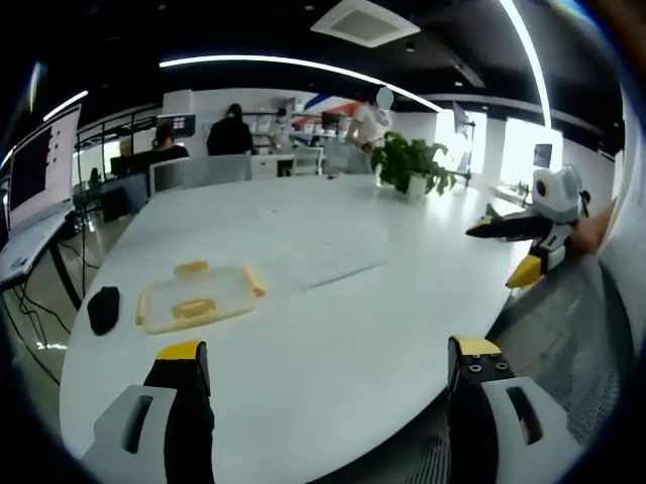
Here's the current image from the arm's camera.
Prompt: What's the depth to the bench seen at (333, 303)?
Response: I'd say 0.286 m.

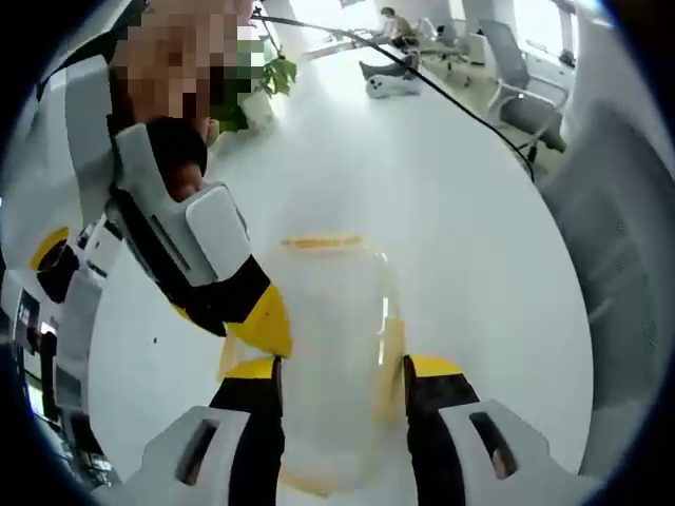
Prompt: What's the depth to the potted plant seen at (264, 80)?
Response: I'd say 0.433 m.

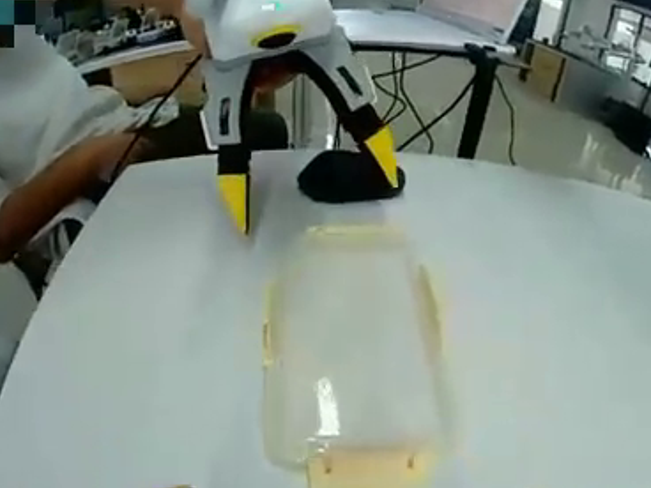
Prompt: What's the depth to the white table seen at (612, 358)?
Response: I'd say 0.216 m.

